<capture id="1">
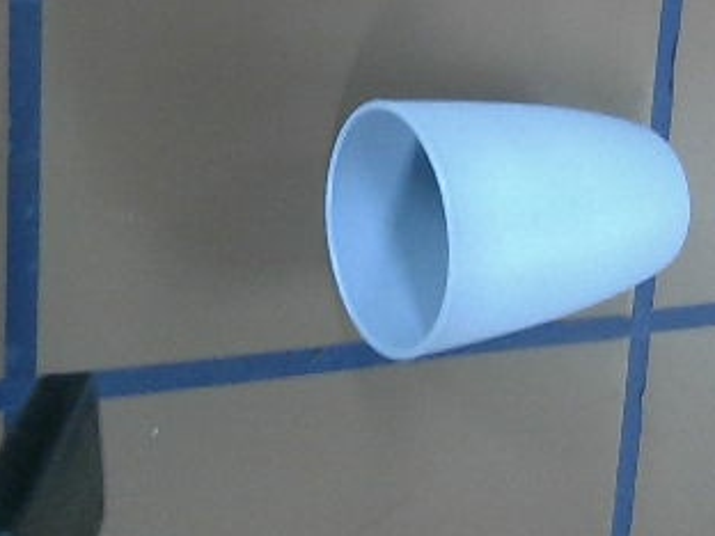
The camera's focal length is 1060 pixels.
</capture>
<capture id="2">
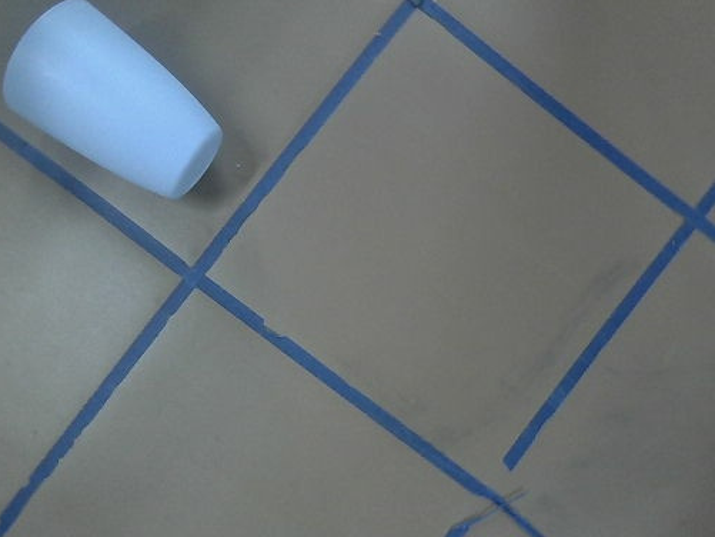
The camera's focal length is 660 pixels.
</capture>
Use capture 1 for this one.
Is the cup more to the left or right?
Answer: right
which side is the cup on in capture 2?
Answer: left
